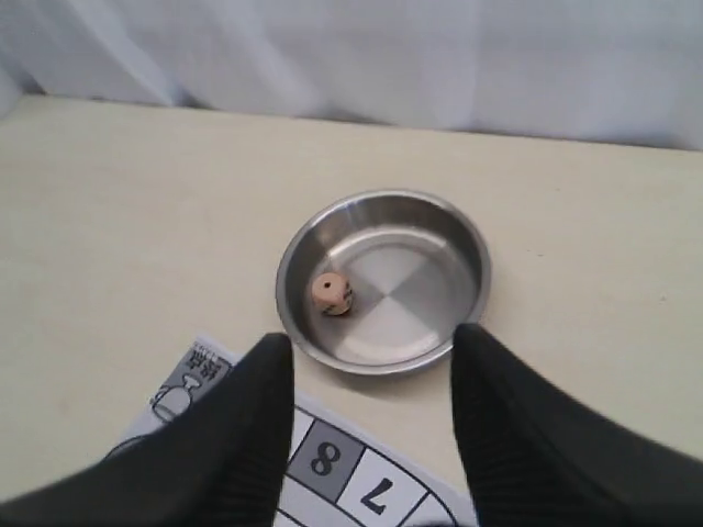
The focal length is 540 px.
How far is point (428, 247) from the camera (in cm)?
49.5
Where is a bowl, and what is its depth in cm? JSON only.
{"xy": [383, 199], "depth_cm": 49.7}
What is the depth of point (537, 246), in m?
0.478
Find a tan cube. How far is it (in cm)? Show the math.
Location: (330, 292)
Edges: (331, 272), (331, 315)
Apparent span = 315 - 272 = 43 px
Real span ≈ 3.7 cm
Distance from the camera = focal length × real span / apparent span = 540 × 3.7 / 43 = 46.5 cm
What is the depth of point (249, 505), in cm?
8.0
